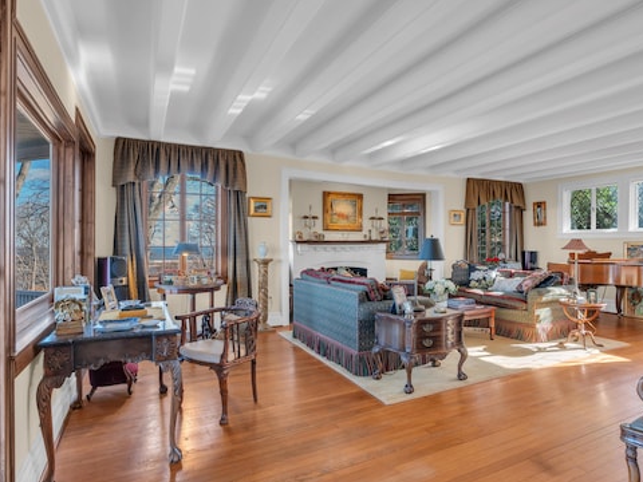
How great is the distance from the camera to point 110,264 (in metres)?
4.24

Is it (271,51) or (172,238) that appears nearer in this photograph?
(271,51)

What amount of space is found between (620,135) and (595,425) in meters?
4.03

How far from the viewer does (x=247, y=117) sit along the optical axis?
4914 millimetres

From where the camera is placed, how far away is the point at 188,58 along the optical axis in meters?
3.34

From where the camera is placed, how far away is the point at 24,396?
2.06 meters

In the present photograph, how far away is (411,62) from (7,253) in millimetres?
2885

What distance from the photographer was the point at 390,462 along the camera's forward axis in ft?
7.44

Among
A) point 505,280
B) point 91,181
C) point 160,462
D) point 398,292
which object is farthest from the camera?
point 505,280

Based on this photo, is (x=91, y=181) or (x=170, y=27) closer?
(x=170, y=27)

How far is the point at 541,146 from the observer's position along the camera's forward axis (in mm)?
5432

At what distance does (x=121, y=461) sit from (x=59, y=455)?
0.41 metres

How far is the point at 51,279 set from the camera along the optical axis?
3.06m

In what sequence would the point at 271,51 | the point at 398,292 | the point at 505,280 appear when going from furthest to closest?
1. the point at 505,280
2. the point at 398,292
3. the point at 271,51

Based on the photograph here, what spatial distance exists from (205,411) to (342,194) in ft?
18.6

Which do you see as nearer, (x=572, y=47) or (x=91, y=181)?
(x=572, y=47)

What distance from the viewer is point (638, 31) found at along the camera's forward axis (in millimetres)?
2379

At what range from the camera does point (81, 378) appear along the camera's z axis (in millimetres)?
3217

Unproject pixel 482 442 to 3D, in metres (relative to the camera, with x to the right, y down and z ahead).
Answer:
(1.04, 1.29, 2.46)

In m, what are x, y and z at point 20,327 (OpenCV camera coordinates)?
(-1.55, 0.45, 2.16)

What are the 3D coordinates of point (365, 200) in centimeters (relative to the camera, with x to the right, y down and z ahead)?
(96, -88, 842)

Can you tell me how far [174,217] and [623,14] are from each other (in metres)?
5.39

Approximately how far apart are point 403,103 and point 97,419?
12.2ft
